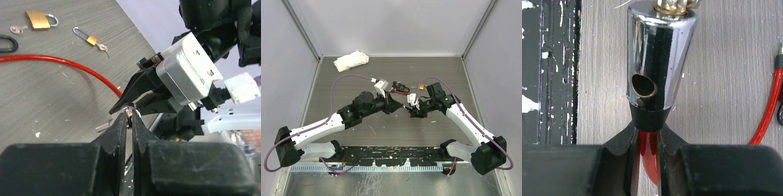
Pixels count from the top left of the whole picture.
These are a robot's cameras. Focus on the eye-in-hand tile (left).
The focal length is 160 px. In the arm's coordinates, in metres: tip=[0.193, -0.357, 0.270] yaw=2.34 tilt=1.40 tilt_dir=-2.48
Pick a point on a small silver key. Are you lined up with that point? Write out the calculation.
Small silver key: at (129, 110)
Going straight down, the gripper lands at: (62, 152)
Gap right in the image ≈ 0.005 m
Gap up in the image ≈ 0.010 m
Image right, in the arm's axes = (cos(yaw), sin(yaw)) = (cos(2.34), sin(2.34)) = (-0.696, 0.718)
Image up, in the arm's axes = (-sin(yaw), cos(yaw)) = (-0.718, -0.696)
Move = gap right × image right + gap up × image up = 0.005 × (-0.696, 0.718) + 0.010 × (-0.718, -0.696) = (-0.011, -0.003) m
Goal = tip + move = (0.193, -0.357) + (-0.011, -0.003) = (0.182, -0.360) m
Distance to move = √((-0.011)² + (-0.003)²) = 0.011 m
Lined up (within 0.02 m)? 0.011 < 0.02, so yes
